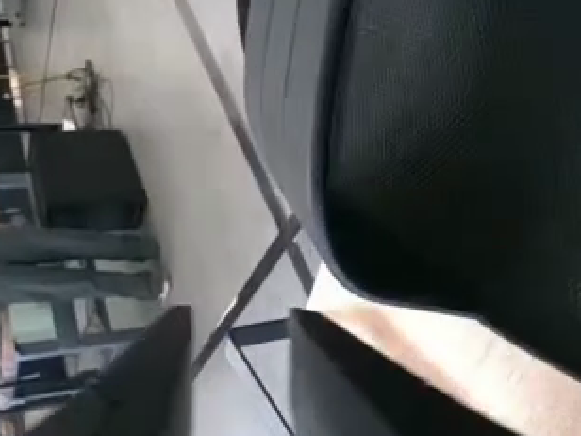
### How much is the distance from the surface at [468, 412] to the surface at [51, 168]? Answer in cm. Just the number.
327.1

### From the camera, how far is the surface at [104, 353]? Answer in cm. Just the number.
315.9

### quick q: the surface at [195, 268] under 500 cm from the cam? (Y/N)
Y.

